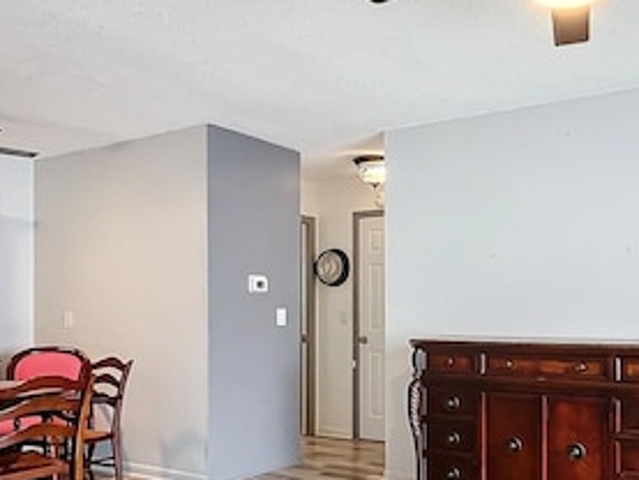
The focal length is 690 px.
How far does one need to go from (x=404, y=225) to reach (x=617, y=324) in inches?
64.9

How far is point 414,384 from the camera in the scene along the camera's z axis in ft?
13.4

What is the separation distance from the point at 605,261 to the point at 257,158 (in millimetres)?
2709

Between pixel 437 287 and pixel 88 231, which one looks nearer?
pixel 437 287

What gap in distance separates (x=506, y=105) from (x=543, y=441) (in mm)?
2096

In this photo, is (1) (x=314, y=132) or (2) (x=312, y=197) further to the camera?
(2) (x=312, y=197)

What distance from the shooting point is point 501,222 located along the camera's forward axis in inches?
171

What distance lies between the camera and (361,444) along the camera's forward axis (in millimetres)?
6278

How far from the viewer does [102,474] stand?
17.9 ft

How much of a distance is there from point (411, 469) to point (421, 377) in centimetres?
95

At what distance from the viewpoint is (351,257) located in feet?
22.4

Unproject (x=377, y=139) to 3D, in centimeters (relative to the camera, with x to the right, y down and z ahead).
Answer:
(47, -72, 531)

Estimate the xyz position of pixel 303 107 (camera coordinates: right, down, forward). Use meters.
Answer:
(-0.06, -0.80, 4.58)

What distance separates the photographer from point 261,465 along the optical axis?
5.15m

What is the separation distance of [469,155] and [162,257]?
2.30 m

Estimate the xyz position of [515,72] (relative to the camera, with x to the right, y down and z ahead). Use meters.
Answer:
(1.07, -0.89, 3.76)

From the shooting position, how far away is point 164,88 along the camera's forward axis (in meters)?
4.38

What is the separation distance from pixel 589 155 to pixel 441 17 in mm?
1429

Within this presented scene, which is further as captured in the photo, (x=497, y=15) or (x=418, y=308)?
(x=418, y=308)

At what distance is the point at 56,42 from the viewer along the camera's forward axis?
377 cm

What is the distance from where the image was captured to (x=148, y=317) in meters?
5.35

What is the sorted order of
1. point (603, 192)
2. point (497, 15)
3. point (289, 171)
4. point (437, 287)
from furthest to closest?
point (289, 171), point (437, 287), point (603, 192), point (497, 15)

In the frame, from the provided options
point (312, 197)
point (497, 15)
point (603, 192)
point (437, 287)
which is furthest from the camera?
point (312, 197)
